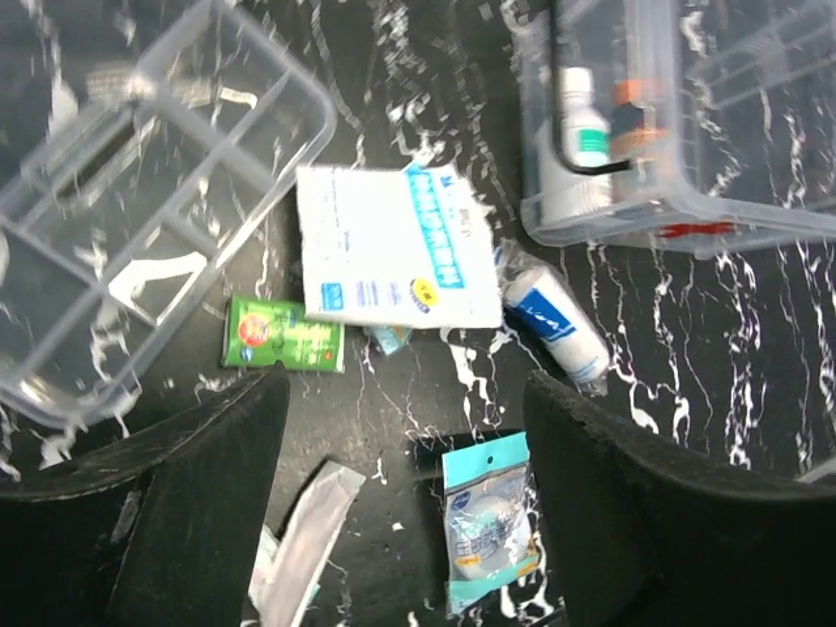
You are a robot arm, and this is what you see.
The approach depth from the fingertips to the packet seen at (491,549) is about 0.8 cm.
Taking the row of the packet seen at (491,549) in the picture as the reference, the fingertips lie above it.
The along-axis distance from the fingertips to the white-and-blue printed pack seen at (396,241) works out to 12.8 cm.
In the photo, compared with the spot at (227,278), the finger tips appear lower.
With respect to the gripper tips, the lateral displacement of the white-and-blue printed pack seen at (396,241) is 0.6 cm left.
